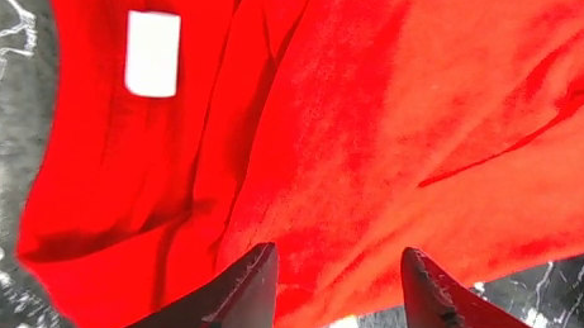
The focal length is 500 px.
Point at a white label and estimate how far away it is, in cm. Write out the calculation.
Position in the image: (151, 52)
Opposite edges: (150, 97), (154, 12)
Span in pixels = √((154 − 150)² + (97 − 12)²) = 85 px
Physical span ≈ 2.6 cm
Depth = focal length × physical span / span in pixels = 500 × 2.6 / 85 = 15.3 cm
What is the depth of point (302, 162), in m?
0.203
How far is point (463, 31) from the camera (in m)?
0.215
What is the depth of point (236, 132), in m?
0.188
